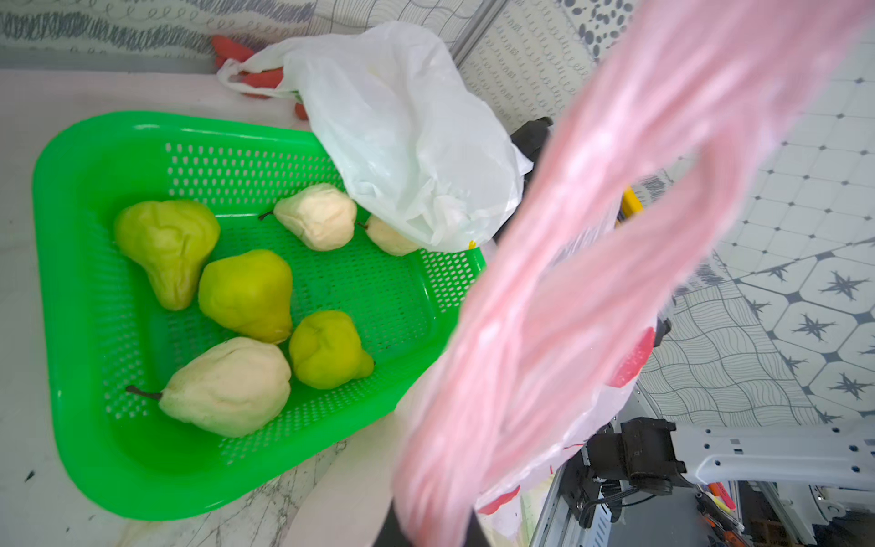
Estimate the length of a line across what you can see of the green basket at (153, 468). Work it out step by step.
True span ≈ 26.6 cm
Edge pixels: (248, 125), (280, 473)
Span in the image = √((280 − 248)² + (473 − 125)²) = 349 px
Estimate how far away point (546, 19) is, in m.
0.612
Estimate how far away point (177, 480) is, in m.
0.178
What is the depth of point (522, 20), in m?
0.638
